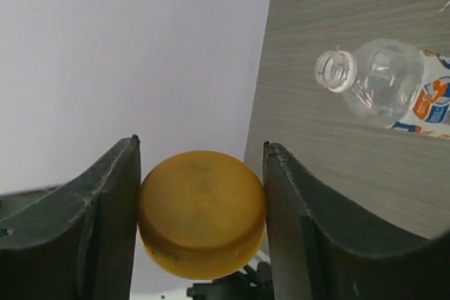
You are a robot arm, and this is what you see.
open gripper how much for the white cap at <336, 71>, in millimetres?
32 millimetres
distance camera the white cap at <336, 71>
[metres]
0.337 metres
